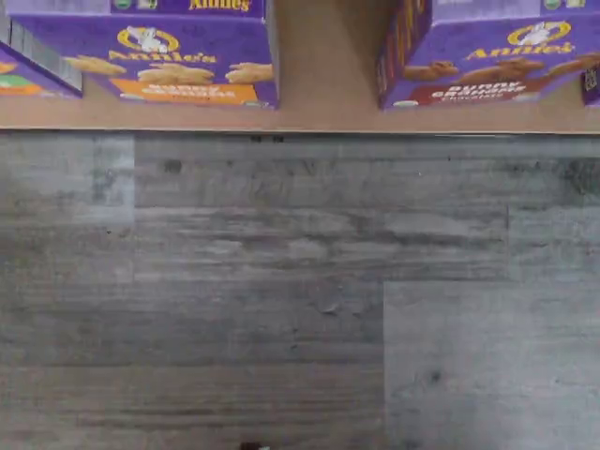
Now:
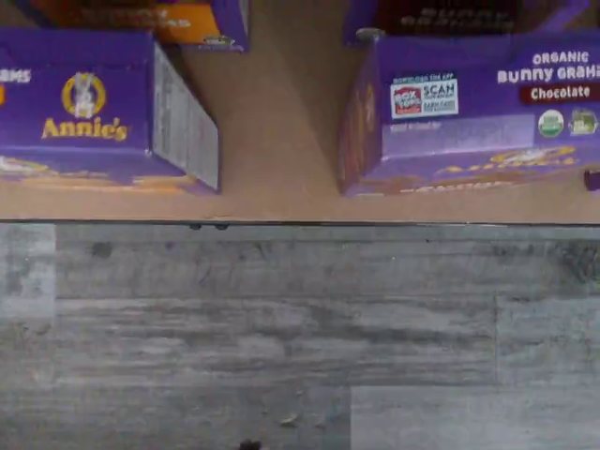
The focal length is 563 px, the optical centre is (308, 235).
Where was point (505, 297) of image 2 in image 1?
[516, 207]
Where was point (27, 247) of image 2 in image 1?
[110, 162]
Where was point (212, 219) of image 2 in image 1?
[272, 130]
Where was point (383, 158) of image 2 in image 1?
[433, 25]
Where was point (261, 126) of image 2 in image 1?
[313, 51]
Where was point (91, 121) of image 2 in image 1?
out of view
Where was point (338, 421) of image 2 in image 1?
[373, 310]
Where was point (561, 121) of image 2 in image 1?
out of view
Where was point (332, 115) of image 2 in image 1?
[372, 42]
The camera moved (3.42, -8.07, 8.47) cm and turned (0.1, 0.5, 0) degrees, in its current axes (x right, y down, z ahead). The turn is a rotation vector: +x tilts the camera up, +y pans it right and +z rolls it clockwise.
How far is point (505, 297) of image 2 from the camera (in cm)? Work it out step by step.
In image 1: (516, 207)
Lens distortion: small
Without the rotation = (516, 207) rotated by (-0.1, -0.5, 0) degrees = (510, 208)
Disparity in y = 208 - 297 = -89 px
Pixels from centre = 208 - 235 = -27 px
Depth = (focal length × move down - pixels from centre × move ahead) / disparity = (563 × (-8.07) - (-27) × 8.47) / (-89) = (-4543.41 - (-228.69)) / (-89) = -4314.72 / (-89) = 48.5 cm
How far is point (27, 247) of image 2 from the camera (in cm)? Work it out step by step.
In image 1: (110, 162)
Lens distortion: small
Without the rotation = (110, 162) rotated by (-0.1, -0.5, 0) degrees = (105, 163)
Disparity in y = 163 - 247 = -84 px
Pixels from centre = 163 - 235 = -72 px
Depth = (focal length × move down - pixels from centre × move ahead) / disparity = (563 × (-8.07) - (-72) × 8.47) / (-84) = (-4543.41 - (-609.84)) / (-84) = -3933.57 / (-84) = 46.8 cm
